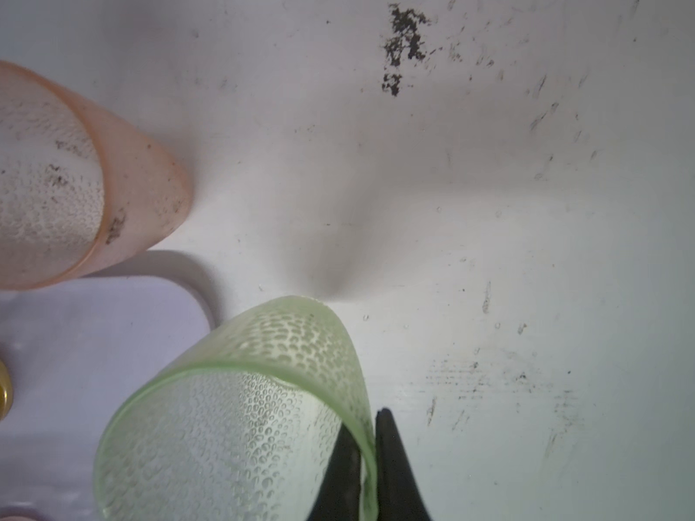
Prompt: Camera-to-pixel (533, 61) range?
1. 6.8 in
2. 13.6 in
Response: 1

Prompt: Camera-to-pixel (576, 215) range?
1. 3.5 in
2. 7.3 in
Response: 2

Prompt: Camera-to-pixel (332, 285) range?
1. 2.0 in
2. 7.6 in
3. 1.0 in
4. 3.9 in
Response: 2

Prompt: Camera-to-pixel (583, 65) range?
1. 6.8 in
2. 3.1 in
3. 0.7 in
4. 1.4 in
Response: 1

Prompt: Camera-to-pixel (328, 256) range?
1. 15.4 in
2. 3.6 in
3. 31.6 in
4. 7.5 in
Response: 4

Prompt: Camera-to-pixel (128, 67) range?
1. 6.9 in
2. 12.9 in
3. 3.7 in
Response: 1

